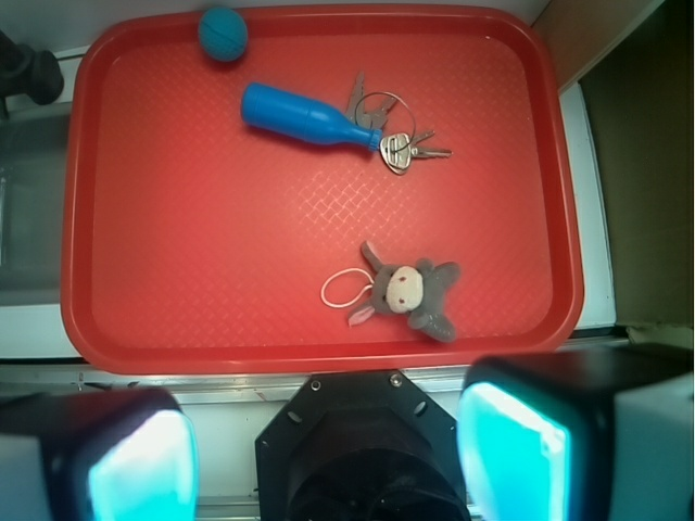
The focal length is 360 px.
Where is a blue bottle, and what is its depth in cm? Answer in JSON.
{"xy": [302, 118], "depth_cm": 30.0}
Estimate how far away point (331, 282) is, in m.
0.32
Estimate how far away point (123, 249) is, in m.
0.32
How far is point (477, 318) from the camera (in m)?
0.32
